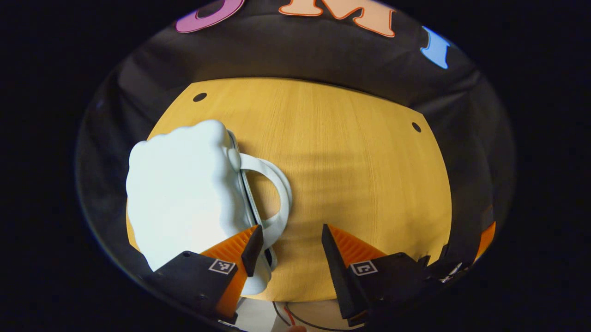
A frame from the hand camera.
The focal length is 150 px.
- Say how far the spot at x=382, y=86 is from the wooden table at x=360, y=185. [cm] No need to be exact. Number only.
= 44
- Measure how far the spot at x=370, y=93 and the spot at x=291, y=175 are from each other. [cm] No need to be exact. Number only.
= 49
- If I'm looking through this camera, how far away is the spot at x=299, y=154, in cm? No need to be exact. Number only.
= 32
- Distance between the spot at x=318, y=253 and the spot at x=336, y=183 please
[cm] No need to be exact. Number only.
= 17
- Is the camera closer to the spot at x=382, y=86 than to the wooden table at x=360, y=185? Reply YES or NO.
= NO
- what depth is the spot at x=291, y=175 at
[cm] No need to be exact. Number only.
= 30
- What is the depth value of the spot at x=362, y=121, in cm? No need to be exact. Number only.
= 39
